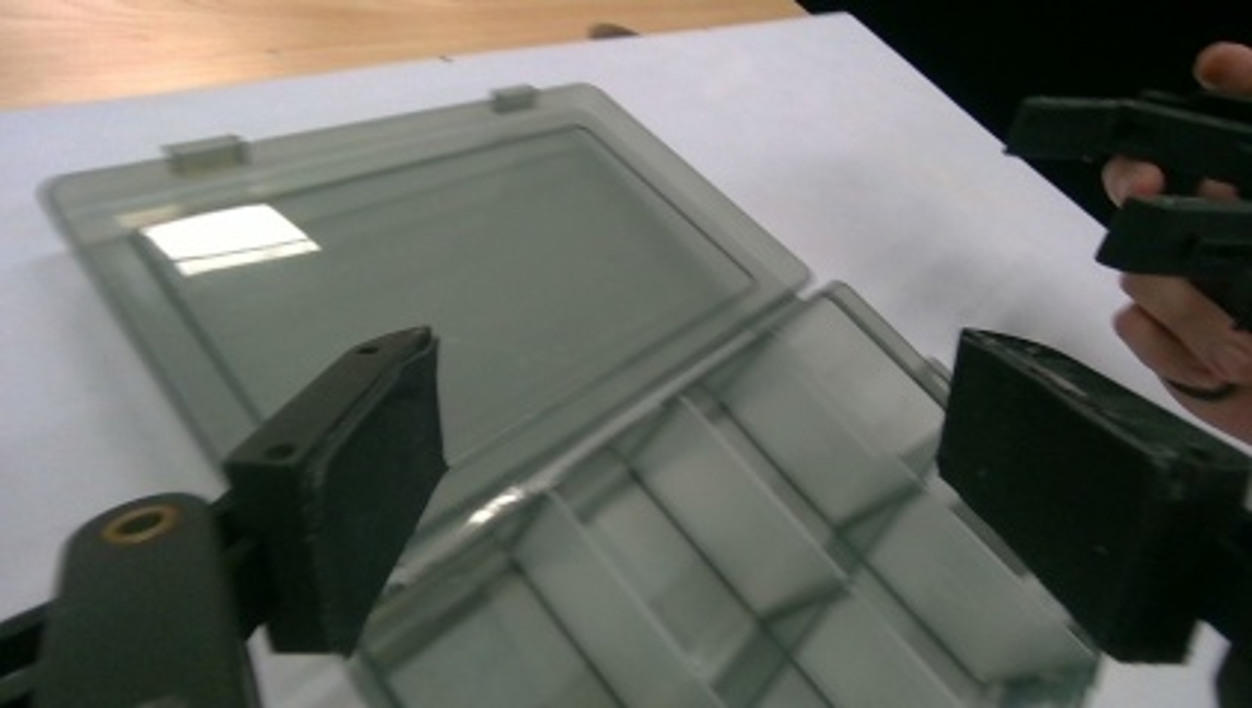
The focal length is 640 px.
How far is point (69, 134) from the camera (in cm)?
19.9
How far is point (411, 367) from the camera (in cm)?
7.9
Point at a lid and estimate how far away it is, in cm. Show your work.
Pixel: (503, 219)
Opposite edges: (149, 353), (778, 246)
Apparent size = sqrt((778 - 149)**2 + (353 - 246)**2) = 638 px
True size ~ 24.8 cm
Distance from the camera = focal length * true size / apparent size = 640 * 24.8 / 638 = 24.9 cm
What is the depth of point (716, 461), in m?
0.176
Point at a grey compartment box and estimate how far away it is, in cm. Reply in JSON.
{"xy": [698, 544], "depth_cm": 19.6}
